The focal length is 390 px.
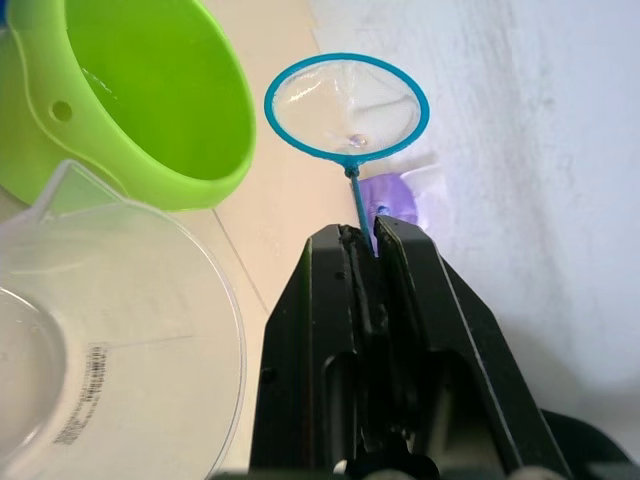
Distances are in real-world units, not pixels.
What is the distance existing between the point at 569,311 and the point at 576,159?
1.021 feet

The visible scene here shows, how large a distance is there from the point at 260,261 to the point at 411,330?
28.5 cm

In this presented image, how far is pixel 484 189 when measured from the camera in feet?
2.200

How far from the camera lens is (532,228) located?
678 millimetres

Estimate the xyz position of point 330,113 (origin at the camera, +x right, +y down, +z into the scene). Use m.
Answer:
(0.004, -0.055, 0.175)

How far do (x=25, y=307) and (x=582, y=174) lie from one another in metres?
0.705

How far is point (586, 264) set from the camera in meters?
0.682

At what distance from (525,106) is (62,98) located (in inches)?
24.66

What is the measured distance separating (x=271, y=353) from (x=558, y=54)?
2.119 feet

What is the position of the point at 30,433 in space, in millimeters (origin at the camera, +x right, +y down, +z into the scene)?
(-123, 84, 164)

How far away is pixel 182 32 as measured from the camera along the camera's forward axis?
0.657 ft

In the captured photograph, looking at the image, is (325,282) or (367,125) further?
(367,125)

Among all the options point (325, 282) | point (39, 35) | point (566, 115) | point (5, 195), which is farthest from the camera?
point (566, 115)

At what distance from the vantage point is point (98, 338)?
18.1 cm

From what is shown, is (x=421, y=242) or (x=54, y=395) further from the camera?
(x=54, y=395)

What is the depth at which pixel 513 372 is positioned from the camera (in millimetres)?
58

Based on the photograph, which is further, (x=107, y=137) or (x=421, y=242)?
(x=107, y=137)

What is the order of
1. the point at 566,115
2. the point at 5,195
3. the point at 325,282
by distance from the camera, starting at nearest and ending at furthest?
the point at 325,282, the point at 5,195, the point at 566,115

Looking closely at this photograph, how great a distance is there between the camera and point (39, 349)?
0.173 metres

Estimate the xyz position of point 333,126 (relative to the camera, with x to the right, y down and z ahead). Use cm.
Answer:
(0.6, -4.8, 17.1)

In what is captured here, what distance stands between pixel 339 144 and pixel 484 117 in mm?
539

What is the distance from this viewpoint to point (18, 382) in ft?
0.544

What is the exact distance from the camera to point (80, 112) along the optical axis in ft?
0.454
